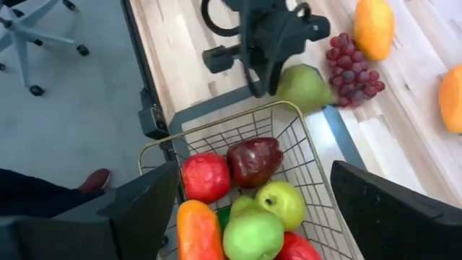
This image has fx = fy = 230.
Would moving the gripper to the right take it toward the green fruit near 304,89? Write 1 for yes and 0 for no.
1

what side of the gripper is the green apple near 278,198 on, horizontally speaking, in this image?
Right

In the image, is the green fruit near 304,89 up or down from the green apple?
Up

